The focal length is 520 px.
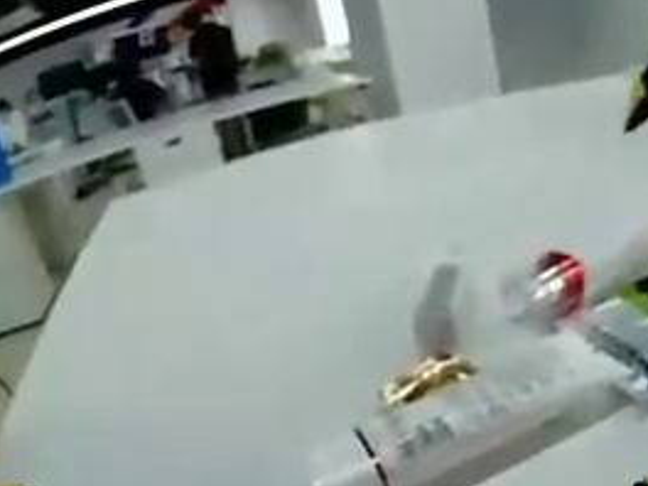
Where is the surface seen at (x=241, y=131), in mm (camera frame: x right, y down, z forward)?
(-529, -726, 3299)

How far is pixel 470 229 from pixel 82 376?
403 millimetres

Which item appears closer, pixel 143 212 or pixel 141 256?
pixel 141 256

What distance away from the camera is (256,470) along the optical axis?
27.9 centimetres

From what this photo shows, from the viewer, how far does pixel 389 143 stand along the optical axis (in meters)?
0.973

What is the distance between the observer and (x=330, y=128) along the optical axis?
3239 millimetres

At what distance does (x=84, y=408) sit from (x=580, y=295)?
0.391 m

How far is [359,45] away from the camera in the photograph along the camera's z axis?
115.07 inches

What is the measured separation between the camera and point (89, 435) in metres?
0.336

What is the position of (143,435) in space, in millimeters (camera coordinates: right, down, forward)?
(-125, 132, 327)

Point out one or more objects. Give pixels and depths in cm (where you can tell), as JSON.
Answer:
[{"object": "white bottle", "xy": [438, 310], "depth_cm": 34.5}, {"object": "small gold-lidded jar", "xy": [425, 381]}, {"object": "round white table", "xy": [224, 281], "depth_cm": 54.6}, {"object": "white tube", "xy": [430, 433], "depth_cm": 24.1}]

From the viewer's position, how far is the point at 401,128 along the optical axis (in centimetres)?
107.4

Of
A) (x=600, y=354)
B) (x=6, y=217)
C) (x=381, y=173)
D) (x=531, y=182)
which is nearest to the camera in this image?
(x=600, y=354)

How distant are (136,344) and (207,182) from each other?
610 mm

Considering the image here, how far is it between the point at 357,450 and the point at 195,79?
13.696 ft

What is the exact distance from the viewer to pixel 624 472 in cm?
21.1

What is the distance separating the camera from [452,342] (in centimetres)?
34.1

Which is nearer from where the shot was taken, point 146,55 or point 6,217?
point 6,217
